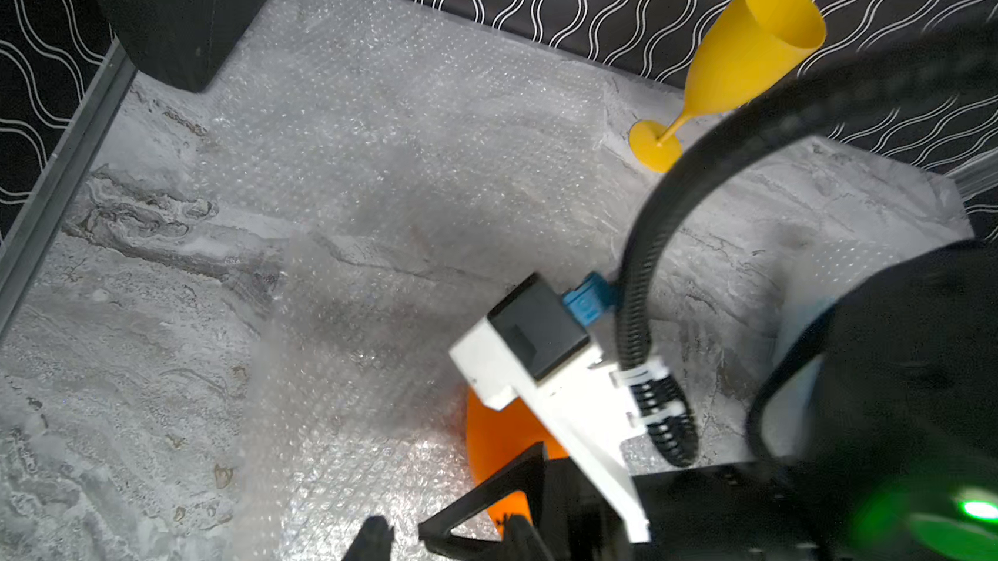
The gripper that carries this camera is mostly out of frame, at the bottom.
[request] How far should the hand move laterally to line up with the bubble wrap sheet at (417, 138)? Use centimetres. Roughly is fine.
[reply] left: 4 centimetres
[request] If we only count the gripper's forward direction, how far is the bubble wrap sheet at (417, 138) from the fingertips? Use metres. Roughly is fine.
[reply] 0.40 metres
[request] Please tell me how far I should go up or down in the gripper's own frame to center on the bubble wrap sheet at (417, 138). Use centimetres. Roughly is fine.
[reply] up: 6 centimetres
